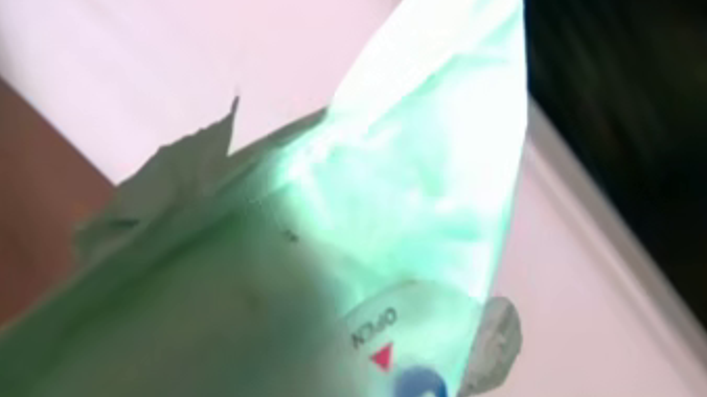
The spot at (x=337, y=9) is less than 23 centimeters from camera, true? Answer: No.
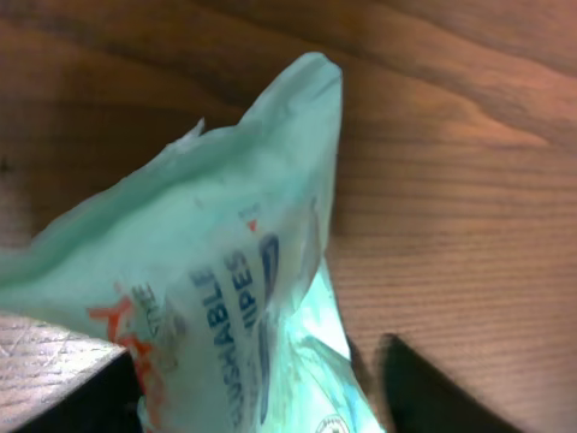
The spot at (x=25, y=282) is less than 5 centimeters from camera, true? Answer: No.
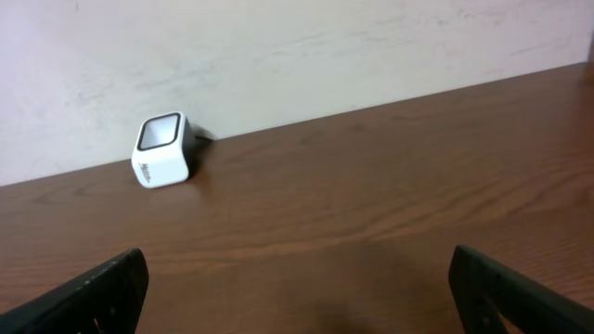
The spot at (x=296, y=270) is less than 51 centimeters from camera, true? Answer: Yes.
